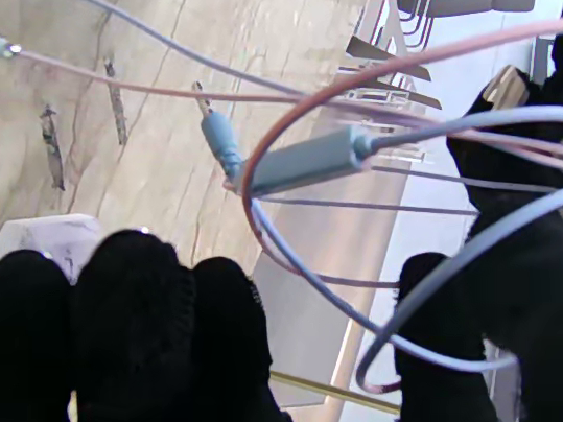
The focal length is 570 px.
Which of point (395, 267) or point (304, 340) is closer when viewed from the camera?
point (304, 340)

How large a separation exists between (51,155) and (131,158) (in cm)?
7.1

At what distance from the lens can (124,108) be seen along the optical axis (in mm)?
318

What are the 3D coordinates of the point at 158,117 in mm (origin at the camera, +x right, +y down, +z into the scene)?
(-76, -57, 357)

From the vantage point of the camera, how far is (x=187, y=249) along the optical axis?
441mm

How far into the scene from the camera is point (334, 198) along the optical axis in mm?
746

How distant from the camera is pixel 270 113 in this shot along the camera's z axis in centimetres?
57.2

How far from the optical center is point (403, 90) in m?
0.958

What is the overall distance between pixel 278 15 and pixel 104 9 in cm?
27.8

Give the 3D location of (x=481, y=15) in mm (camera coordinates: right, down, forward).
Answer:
(384, -375, 1110)

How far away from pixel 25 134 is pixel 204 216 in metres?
0.221

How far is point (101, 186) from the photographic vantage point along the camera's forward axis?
31.3cm

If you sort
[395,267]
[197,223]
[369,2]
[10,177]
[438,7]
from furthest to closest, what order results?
1. [438,7]
2. [369,2]
3. [395,267]
4. [197,223]
5. [10,177]

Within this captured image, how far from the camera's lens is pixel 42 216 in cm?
27.0

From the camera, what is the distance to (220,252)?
518mm

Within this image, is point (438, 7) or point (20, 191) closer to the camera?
point (20, 191)

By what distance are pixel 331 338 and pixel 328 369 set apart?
0.035m
